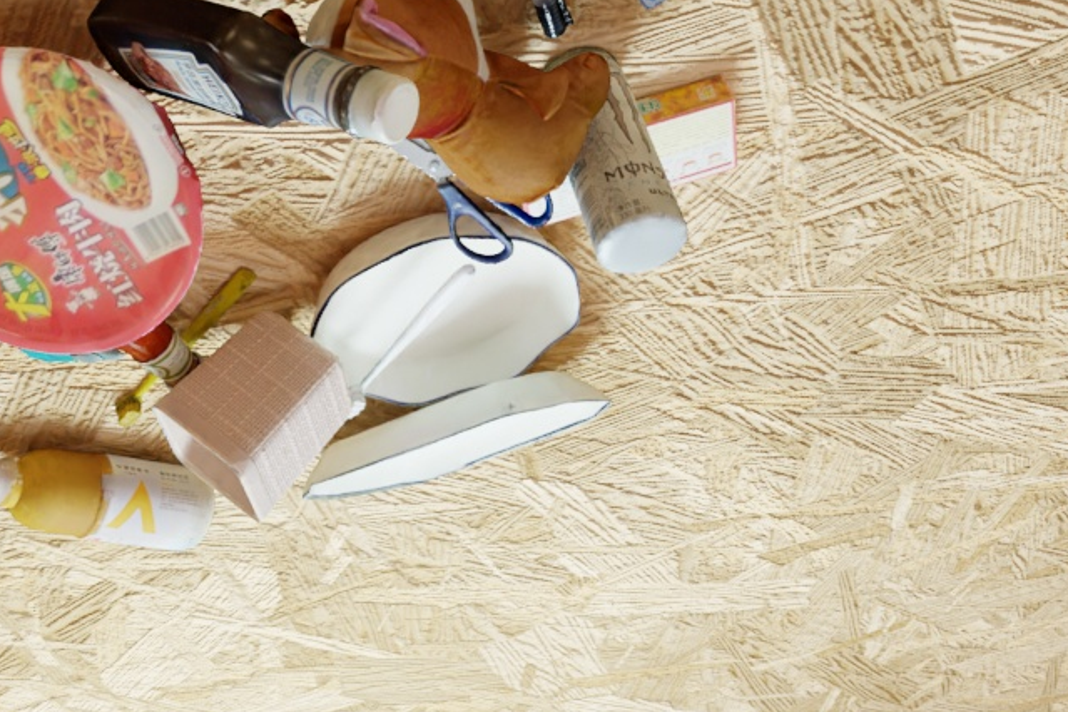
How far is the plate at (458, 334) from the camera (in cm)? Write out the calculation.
Edge pixels: (317, 343), (571, 265)
Real span parallel to the image plane: about 19.7 cm
Span in the image = sqrt((571 - 317)^2 + (343 - 265)^2) = 266 px
Focal length: about 1530 px
Depth = focal length * real span / span in the image = 1530 * 19.7 / 266 = 113.3 cm
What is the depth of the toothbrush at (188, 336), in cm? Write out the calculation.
Edge pixels: (247, 268), (117, 421)
Real span parallel to the image plane: about 14.8 cm
Span in the image = sqrt((247 - 117)^2 + (421 - 268)^2) = 201 px
Depth = focal length * real span / span in the image = 1530 * 14.8 / 201 = 112.7 cm
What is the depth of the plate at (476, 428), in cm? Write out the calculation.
Edge pixels: (306, 492), (591, 386)
Real span parallel to the image plane: about 24.7 cm
Span in the image = sqrt((591 - 306)^2 + (492 - 386)^2) = 304 px
Depth = focal length * real span / span in the image = 1530 * 24.7 / 304 = 124.3 cm
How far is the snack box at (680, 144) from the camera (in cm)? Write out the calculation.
Edge pixels: (530, 209), (735, 148)
Real span parallel to the image plane: about 14.8 cm
Span in the image = sqrt((735 - 530)^2 + (209 - 148)^2) = 214 px
Depth = focal length * real span / span in the image = 1530 * 14.8 / 214 = 105.8 cm
